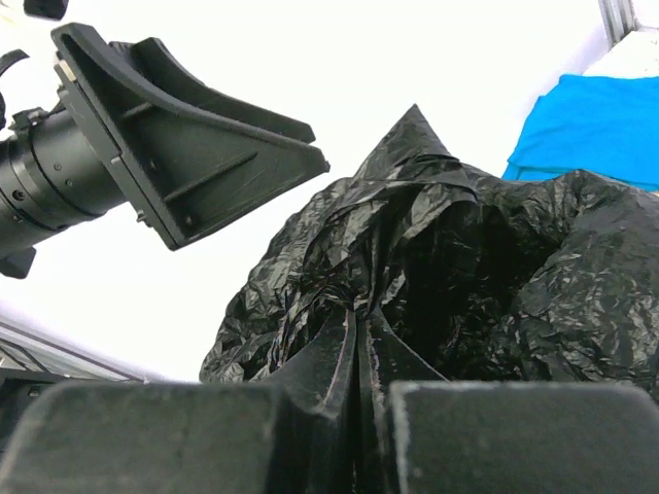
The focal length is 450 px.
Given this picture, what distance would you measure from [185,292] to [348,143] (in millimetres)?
353

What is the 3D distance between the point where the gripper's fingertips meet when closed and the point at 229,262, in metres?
0.61

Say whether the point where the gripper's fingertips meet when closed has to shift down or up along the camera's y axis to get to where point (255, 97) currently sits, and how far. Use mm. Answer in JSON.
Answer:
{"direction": "up", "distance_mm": 222}

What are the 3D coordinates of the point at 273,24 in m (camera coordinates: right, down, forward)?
(-0.070, -0.283, 0.572)

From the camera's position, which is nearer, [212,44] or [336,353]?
[336,353]

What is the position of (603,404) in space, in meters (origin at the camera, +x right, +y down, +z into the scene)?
(0.020, 0.012, 0.031)

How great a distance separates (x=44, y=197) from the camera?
0.24 metres

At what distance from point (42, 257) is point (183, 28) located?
0.36m

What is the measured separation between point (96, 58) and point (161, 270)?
55.9cm

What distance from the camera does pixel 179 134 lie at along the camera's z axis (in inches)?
8.18

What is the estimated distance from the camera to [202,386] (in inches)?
1.39

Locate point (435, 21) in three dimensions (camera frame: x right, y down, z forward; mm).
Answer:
(152, -324, 630)

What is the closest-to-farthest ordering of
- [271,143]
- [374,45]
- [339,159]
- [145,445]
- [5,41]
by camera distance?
[145,445], [271,143], [5,41], [374,45], [339,159]

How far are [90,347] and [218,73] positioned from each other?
47.8 centimetres

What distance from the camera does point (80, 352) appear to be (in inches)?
28.89

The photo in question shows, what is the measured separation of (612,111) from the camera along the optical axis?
1.959 ft

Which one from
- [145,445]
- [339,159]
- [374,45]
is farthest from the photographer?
[339,159]

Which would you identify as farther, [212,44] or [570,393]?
[212,44]

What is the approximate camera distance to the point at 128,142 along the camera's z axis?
0.20m

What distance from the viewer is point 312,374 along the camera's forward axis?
8.3 centimetres

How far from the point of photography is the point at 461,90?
27.41 inches

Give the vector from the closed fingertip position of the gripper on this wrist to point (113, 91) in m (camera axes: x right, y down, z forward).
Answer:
(-0.100, -0.086, 0.045)

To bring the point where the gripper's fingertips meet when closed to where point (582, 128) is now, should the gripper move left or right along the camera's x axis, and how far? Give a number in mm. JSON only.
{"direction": "right", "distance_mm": 353}

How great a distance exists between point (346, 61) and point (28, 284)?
0.55 metres

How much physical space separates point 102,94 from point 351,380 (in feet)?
0.55

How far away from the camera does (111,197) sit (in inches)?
9.75
